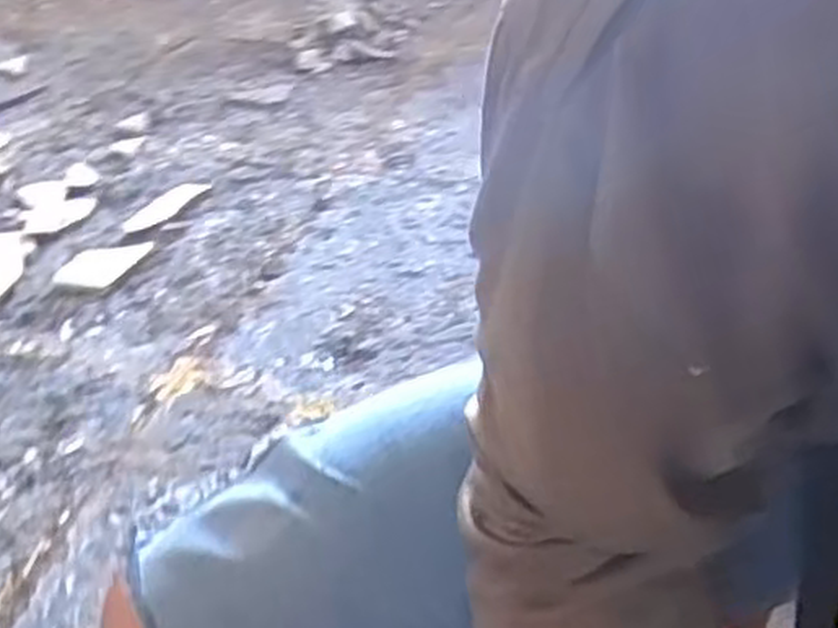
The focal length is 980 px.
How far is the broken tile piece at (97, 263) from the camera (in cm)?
121.8
